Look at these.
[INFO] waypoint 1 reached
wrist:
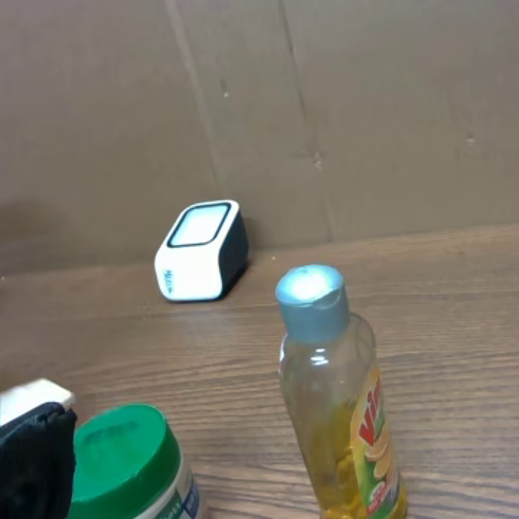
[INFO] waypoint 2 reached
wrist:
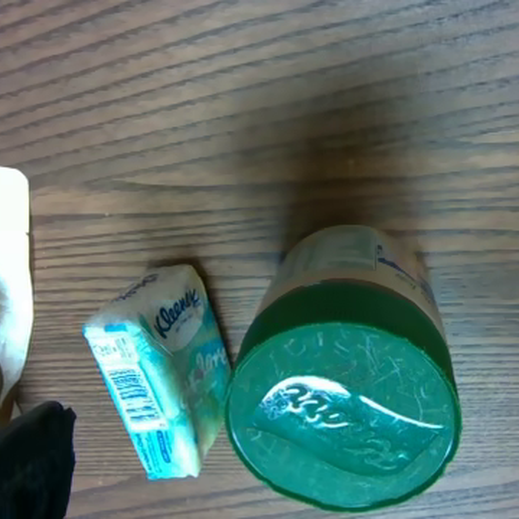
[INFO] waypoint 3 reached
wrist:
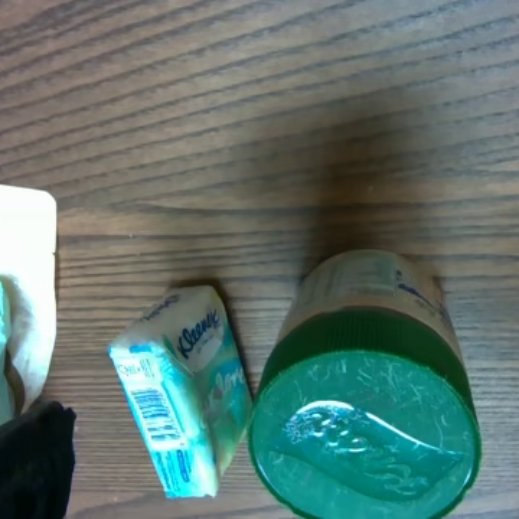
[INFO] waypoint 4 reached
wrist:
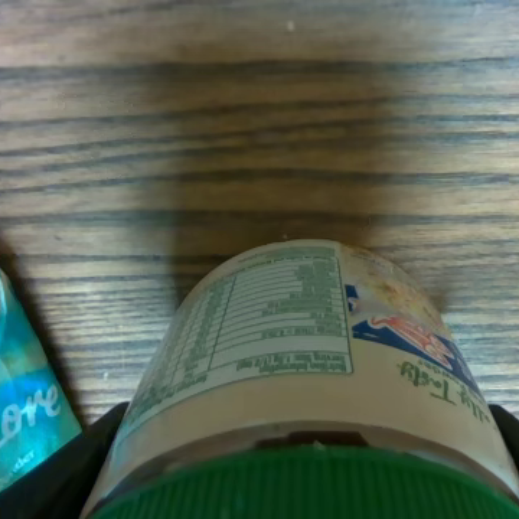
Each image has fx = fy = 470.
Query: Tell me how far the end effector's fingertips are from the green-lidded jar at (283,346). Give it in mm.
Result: 31
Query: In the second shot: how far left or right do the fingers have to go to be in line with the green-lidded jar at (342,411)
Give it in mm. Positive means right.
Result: 6
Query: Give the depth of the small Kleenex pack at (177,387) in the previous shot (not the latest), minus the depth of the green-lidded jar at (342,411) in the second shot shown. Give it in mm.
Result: 45
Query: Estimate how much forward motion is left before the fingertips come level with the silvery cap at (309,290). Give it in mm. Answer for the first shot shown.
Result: 107
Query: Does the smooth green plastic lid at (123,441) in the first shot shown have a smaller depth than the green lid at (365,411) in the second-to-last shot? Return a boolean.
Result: false
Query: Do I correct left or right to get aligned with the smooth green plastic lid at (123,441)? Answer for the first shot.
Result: left
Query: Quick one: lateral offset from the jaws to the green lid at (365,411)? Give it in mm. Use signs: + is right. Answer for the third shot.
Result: 12
